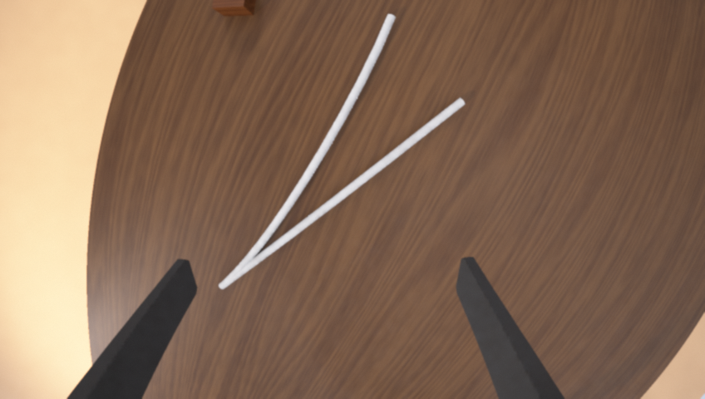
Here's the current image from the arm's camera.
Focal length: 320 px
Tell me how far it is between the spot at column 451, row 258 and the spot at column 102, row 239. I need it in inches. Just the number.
12.9

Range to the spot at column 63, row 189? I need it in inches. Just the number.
34.4

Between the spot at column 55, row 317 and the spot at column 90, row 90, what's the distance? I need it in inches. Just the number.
46.6

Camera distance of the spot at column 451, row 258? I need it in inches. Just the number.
9.9

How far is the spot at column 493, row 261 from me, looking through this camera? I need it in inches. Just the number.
9.9

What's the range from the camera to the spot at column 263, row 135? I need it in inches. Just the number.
8.9

